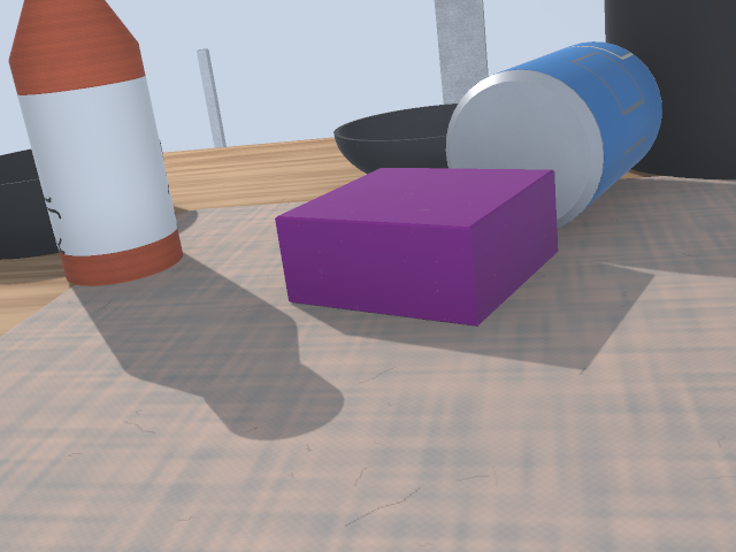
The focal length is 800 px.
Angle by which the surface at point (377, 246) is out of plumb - 0°
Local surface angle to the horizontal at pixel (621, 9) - 90°
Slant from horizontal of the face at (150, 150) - 90°
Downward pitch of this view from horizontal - 19°
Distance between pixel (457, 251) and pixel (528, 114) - 102 millimetres
